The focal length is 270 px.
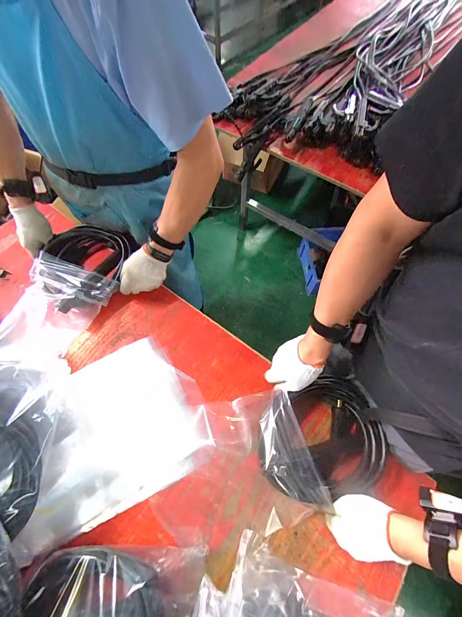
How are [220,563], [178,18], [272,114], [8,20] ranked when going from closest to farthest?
1. [178,18]
2. [8,20]
3. [220,563]
4. [272,114]

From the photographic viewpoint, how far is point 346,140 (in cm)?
84.0

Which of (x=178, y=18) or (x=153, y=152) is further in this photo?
(x=153, y=152)

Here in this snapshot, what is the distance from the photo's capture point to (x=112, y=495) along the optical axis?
0.52 m

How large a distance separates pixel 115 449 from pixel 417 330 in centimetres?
56.4

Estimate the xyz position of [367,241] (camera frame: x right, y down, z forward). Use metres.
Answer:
(0.182, -0.089, 0.362)

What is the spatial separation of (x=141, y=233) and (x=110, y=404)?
394mm

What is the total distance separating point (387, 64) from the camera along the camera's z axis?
4.458 ft

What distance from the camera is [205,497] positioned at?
1.702 feet

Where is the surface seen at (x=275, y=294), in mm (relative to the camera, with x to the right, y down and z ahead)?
(265, -84, 1605)

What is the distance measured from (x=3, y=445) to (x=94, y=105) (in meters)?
0.57

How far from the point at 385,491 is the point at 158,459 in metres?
0.45

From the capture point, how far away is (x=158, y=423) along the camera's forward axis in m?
0.57

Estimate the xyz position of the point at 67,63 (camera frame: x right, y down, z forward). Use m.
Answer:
(-0.228, -0.341, 0.378)

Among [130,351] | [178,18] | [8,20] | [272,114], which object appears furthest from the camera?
[272,114]

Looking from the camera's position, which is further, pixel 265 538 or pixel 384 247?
pixel 265 538

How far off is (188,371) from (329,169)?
0.79m

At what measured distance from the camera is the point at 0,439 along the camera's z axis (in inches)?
17.55

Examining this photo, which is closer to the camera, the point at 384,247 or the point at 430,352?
the point at 430,352

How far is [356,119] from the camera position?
861mm

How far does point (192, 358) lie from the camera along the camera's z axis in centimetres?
62.7

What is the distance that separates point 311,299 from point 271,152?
2.799 ft

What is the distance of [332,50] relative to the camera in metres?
1.54
